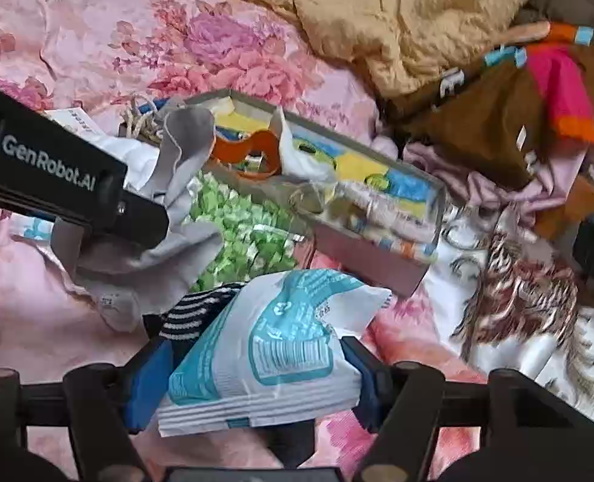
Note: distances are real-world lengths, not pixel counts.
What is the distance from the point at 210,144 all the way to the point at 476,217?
0.451 meters

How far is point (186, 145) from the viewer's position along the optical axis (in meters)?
0.201

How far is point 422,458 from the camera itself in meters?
0.063

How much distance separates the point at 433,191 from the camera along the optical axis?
59.3 centimetres

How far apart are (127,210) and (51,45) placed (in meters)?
0.562

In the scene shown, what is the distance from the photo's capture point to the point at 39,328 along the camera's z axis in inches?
9.55

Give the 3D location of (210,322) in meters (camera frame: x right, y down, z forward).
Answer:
(-0.027, 0.026, 0.139)

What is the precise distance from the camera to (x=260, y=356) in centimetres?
12.1

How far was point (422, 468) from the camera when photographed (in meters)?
0.060

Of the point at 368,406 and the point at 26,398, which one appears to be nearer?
the point at 26,398

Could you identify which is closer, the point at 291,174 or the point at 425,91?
the point at 291,174

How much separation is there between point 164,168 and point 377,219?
0.222 m

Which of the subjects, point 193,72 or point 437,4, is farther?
point 437,4

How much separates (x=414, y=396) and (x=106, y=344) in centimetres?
22.1

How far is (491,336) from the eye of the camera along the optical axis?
368 mm

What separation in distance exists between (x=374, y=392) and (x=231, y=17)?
2.544 ft

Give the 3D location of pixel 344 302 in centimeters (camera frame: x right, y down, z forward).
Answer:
(1.7, 2.1, 15.6)

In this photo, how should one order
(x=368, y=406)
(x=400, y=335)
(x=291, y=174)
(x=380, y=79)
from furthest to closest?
(x=380, y=79) → (x=291, y=174) → (x=400, y=335) → (x=368, y=406)

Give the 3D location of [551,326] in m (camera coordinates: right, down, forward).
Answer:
(0.216, 0.071, 0.331)

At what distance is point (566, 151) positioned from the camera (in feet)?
1.755

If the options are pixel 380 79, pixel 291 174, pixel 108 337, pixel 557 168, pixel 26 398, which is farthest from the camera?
pixel 380 79

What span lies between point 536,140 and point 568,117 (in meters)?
0.062

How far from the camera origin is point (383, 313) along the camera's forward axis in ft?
1.292
